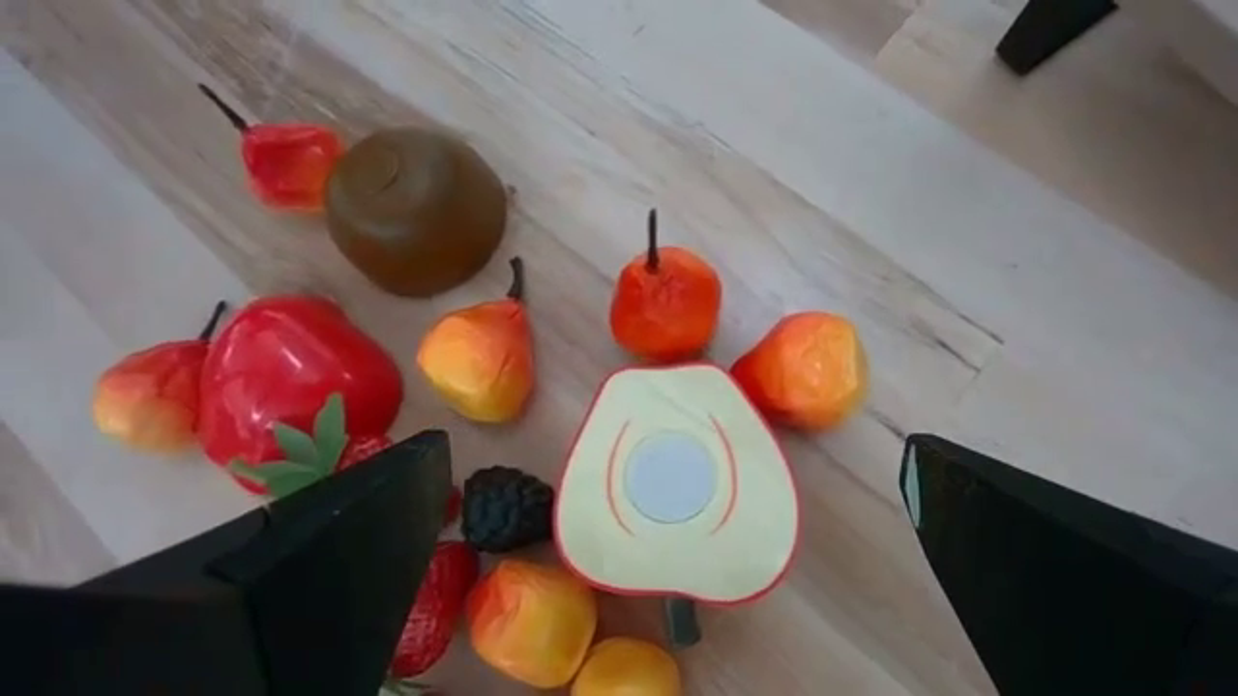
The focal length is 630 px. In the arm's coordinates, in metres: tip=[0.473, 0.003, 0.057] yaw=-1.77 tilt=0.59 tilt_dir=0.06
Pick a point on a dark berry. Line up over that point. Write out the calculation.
Dark berry: at (507, 507)
Where the gripper would land: (695, 465)
Gap right in the image ~ -0.048 m
Gap up in the image ~ -0.010 m
Image right, in the arm's axes = (cos(yaw), sin(yaw)) = (cos(-1.77), sin(-1.77)) = (-0.198, -0.980)
Image up, in the arm's axes = (-sin(yaw), cos(yaw)) = (0.980, -0.198)
Move = gap right * image right + gap up * image up = -0.048 * (-0.198, -0.980) + (-0.010) * (0.980, -0.198) = (0.000, 0.049) m
Goal = tip + move = (0.473, 0.003) + (0.000, 0.049) = (0.473, 0.052) m
Distance to move = sqrt(0.000**2 + 0.049**2) = 0.049 m
Lined up to begin with (within 0.02 m)? 0.049 >= 0.02, so no
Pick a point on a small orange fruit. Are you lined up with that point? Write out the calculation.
Small orange fruit: at (803, 368)
Where the gripper would land: (695, 465)
Gap right in the image ~ 0.026 m
Gap up in the image ~ 0.023 m
Image right, in the arm's axes = (cos(yaw), sin(yaw)) = (cos(-1.77), sin(-1.77)) = (-0.198, -0.980)
Image up, in the arm's axes = (-sin(yaw), cos(yaw)) = (0.980, -0.198)
Move = gap right * image right + gap up * image up = 0.026 * (-0.198, -0.980) + 0.023 * (0.980, -0.198) = (0.017, -0.030) m
Goal = tip + move = (0.473, 0.003) + (0.017, -0.030) = (0.490, -0.027) m
Distance to move = sqrt(0.017**2 + (-0.030)**2) = 0.034 m
Lined up (within 0.02 m)? 0.034 >= 0.02, so no
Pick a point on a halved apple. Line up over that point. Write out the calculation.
Halved apple: at (674, 482)
Where the gripper would land: (695, 465)
Gap right in the image ~ -0.005 m
Gap up in the image ~ -0.003 m
Image right, in the arm's axes = (cos(yaw), sin(yaw)) = (cos(-1.77), sin(-1.77)) = (-0.198, -0.980)
Image up, in the arm's axes = (-sin(yaw), cos(yaw)) = (0.980, -0.198)
Move = gap right * image right + gap up * image up = -0.005 * (-0.198, -0.980) + (-0.003) * (0.980, -0.198) = (-0.002, 0.005) m
Goal = tip + move = (0.473, 0.003) + (-0.002, 0.005) = (0.471, 0.008) m
Distance to move = sqrt((-0.002)**2 + 0.005**2) = 0.005 m
Lined up to begin with (within 0.02 m)? 0.005 < 0.02, so yes
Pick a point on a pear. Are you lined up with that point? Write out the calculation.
Pear: at (476, 362)
Where the gripper would land: (695, 465)
Gap right in the image ~ -0.054 m
Gap up in the image ~ 0.027 m
Image right, in the arm's axes = (cos(yaw), sin(yaw)) = (cos(-1.77), sin(-1.77)) = (-0.198, -0.980)
Image up, in the arm's axes = (-sin(yaw), cos(yaw)) = (0.980, -0.198)
Move = gap right * image right + gap up * image up = -0.054 * (-0.198, -0.980) + 0.027 * (0.980, -0.198) = (0.037, 0.048) m
Goal = tip + move = (0.473, 0.003) + (0.037, 0.048) = (0.510, 0.051) m
Distance to move = sqrt(0.037**2 + 0.048**2) = 0.061 m
Lined up (within 0.02 m)? 0.061 >= 0.02, so no
